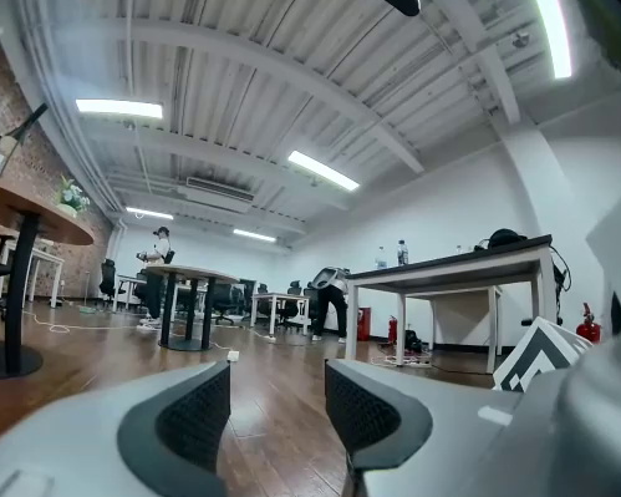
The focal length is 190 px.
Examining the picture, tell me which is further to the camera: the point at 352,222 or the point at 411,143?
the point at 352,222

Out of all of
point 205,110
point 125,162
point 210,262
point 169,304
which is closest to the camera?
point 169,304

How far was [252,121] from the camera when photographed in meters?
2.447

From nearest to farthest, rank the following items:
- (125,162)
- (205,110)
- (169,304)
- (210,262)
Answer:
1. (169,304)
2. (205,110)
3. (125,162)
4. (210,262)

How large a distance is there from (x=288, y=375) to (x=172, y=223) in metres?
4.972

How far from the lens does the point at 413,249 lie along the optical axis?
2.907m

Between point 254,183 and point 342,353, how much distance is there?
358.6 cm

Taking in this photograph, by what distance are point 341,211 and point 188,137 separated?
3471 millimetres

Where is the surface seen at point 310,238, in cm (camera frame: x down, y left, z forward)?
(-28.7, -0.3, 538.2)

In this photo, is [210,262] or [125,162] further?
[210,262]

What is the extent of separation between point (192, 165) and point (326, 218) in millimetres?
3343

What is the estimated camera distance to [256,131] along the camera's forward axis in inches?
103.34

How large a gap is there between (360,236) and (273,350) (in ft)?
9.355

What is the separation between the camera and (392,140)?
7.869 ft

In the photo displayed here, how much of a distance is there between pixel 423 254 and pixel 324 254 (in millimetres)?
2443

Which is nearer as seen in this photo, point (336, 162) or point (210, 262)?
point (336, 162)

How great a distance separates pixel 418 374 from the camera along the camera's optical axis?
1.254 meters

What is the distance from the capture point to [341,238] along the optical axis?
434.3 cm

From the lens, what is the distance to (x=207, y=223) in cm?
479.1

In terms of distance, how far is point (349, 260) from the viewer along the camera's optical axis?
4.015 metres

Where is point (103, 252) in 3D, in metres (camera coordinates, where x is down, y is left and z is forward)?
(-0.079, 5.489, 3.247)

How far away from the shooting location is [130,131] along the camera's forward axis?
182.4 cm

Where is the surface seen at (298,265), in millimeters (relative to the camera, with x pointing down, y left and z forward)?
(523, 370, 5642)
